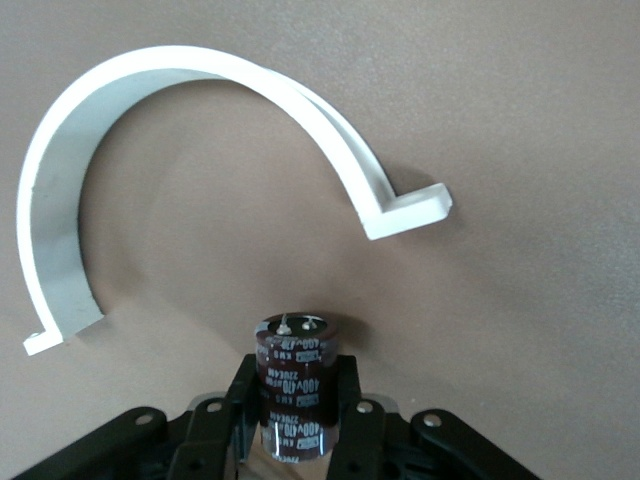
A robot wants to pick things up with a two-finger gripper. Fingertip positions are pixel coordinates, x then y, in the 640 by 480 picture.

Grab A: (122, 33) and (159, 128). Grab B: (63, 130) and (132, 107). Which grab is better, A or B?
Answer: A

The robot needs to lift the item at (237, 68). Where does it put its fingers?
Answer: [[115, 47], [149, 123]]

